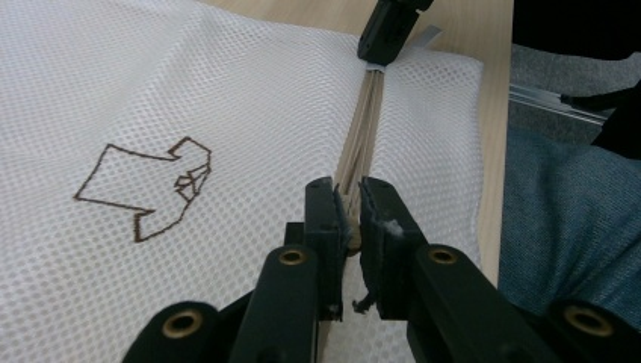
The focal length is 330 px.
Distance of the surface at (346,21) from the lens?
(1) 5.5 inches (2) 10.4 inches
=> (2) 10.4 inches
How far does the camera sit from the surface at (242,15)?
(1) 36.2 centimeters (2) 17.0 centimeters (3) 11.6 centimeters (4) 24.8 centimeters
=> (4) 24.8 centimeters
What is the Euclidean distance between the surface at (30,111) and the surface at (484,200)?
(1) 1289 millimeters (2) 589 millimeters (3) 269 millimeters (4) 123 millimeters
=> (3) 269 millimeters
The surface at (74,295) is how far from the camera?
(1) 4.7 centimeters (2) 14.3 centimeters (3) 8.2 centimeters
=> (2) 14.3 centimeters
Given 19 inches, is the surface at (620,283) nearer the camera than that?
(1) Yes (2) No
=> (1) Yes
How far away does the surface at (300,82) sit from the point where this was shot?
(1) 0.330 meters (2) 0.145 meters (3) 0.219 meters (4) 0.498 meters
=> (3) 0.219 meters
